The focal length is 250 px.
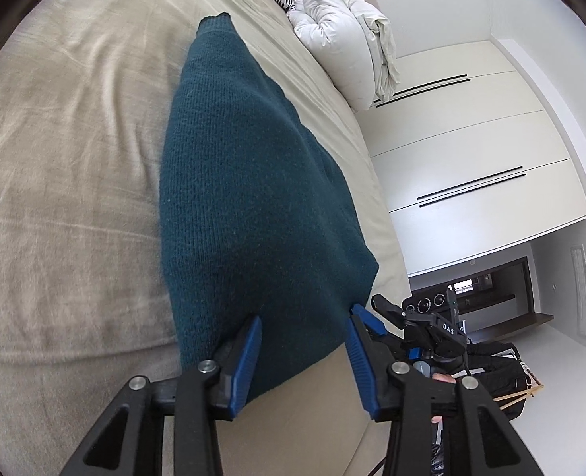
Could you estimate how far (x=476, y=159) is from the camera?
140.6cm

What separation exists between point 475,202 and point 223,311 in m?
1.918

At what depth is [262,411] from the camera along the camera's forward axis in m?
0.115

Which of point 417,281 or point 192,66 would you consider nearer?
point 192,66

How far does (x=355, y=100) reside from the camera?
1.148 m

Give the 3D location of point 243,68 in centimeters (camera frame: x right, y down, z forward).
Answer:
(-3.7, -12.4, 14.4)

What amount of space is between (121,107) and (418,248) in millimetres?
1848

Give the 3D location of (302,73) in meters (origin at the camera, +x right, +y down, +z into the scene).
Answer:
(0.020, -0.409, 0.505)

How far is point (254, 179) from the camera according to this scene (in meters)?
0.129

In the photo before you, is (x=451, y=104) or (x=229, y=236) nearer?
(x=229, y=236)

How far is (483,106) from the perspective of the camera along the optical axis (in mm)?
1346

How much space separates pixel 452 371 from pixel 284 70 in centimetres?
56.9

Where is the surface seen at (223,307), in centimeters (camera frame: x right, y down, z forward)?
(-3.1, 3.0, 10.2)

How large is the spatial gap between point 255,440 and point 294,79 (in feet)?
1.765

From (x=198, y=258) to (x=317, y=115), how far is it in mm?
446

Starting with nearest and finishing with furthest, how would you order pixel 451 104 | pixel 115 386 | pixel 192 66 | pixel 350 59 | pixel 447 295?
pixel 115 386
pixel 192 66
pixel 447 295
pixel 350 59
pixel 451 104

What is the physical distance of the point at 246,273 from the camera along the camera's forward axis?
114mm

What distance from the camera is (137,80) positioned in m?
0.099

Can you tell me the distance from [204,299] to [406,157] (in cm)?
198.6

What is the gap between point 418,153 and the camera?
166.6cm

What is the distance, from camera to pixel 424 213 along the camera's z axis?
1.623 metres

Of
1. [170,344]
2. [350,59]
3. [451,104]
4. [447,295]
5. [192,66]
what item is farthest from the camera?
[451,104]

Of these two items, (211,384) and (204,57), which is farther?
(204,57)
